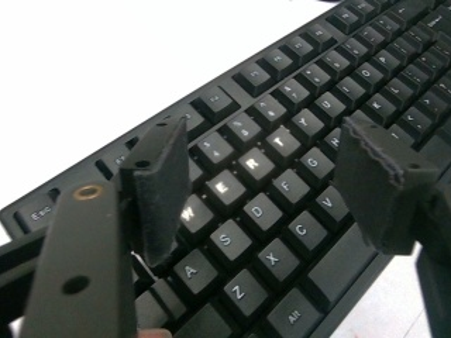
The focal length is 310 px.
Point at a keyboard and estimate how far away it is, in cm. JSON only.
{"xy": [417, 66], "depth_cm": 19.0}
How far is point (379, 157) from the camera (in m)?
0.085
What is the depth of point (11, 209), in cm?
12.6
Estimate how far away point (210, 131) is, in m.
0.152
